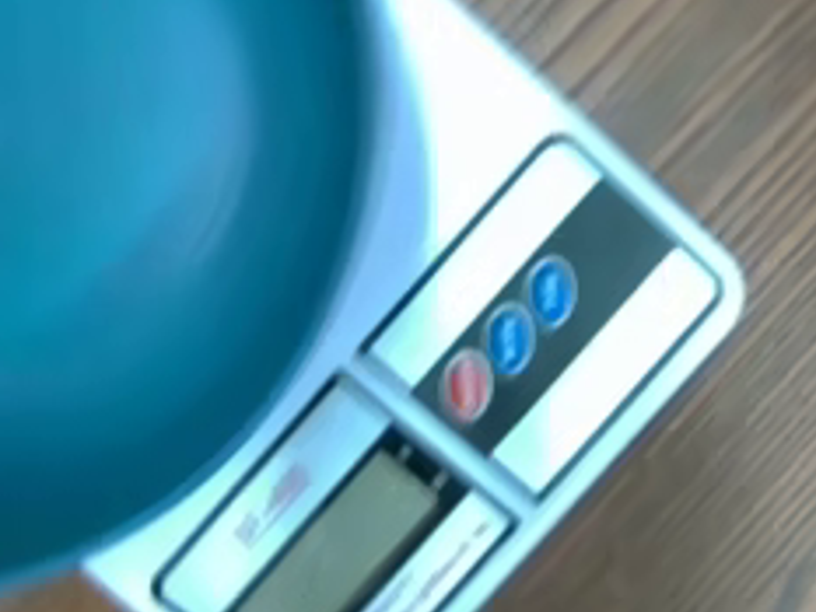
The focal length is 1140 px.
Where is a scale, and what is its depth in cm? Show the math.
Location: (537, 302)
Edges: (124, 607), (573, 108)
Apparent size = √((573 − 124)² + (607 − 108)²) = 671 px
True size ≈ 15.4 cm
Distance = focal length × true size / apparent size = 1140 × 15.4 / 671 = 26.2 cm
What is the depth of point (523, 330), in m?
0.261
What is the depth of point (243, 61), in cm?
23.3
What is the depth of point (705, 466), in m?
0.283
